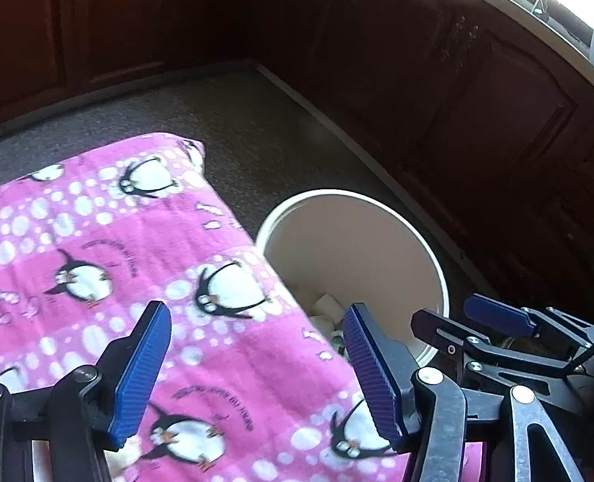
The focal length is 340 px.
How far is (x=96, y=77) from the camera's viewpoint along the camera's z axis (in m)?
0.97

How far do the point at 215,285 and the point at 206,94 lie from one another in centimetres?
123.9

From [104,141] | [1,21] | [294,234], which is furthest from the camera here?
[104,141]

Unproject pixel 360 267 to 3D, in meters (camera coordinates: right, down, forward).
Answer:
(0.106, 0.045, 0.561)

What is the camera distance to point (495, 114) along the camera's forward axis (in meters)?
0.78

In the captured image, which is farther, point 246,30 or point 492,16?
point 246,30

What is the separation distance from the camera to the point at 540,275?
85.7 cm

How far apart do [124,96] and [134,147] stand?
3.531 ft

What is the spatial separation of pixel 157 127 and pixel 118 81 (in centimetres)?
26.1

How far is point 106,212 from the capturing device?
0.844 feet

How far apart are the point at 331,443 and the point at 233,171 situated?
97.7 centimetres

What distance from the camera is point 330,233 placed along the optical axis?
0.52 meters

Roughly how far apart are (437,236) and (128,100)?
126.6 cm

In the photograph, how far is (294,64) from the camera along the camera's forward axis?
1.26 metres

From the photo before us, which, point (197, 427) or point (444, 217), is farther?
point (444, 217)

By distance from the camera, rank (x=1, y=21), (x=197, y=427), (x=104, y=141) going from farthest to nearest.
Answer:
(x=104, y=141) → (x=1, y=21) → (x=197, y=427)

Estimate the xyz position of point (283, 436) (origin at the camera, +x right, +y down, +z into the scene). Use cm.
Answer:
(-0.5, 12.7, 19.5)

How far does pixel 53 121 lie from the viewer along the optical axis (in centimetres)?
95.7

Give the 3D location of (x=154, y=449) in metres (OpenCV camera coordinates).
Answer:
(-0.085, 0.134, 0.172)

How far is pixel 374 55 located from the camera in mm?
982

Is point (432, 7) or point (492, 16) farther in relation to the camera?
point (432, 7)

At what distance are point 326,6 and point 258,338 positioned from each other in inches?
46.97

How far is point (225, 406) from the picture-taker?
7.93 inches
